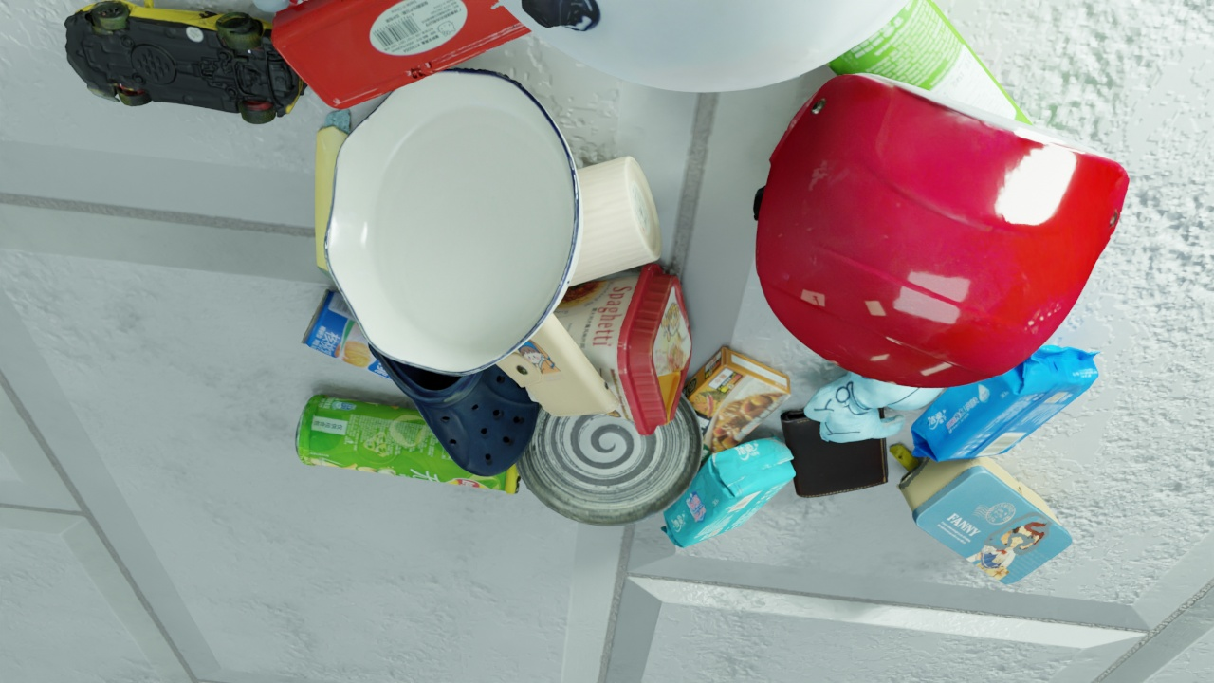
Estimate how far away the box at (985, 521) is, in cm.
85.9
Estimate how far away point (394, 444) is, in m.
0.824
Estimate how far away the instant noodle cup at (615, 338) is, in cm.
72.1
